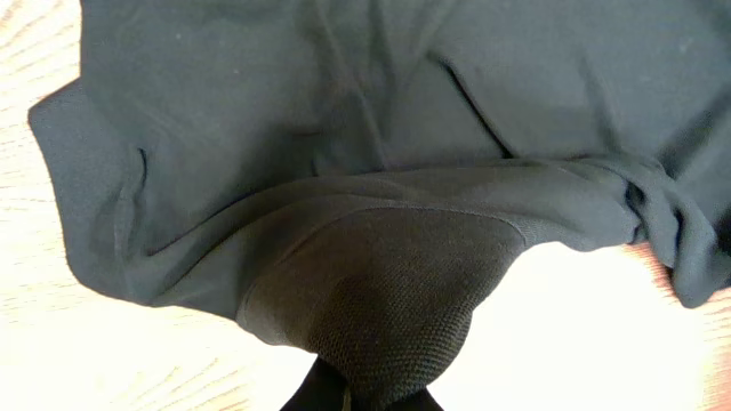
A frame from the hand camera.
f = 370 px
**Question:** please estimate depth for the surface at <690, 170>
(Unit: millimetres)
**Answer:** ~290 millimetres

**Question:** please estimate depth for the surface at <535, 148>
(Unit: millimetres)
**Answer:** ~280 millimetres

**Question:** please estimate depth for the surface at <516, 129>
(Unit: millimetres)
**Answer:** ~276 millimetres

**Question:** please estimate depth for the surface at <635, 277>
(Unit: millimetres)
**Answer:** ~321 millimetres

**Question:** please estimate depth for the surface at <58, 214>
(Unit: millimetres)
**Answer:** ~266 millimetres

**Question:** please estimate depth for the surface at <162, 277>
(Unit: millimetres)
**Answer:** ~271 millimetres

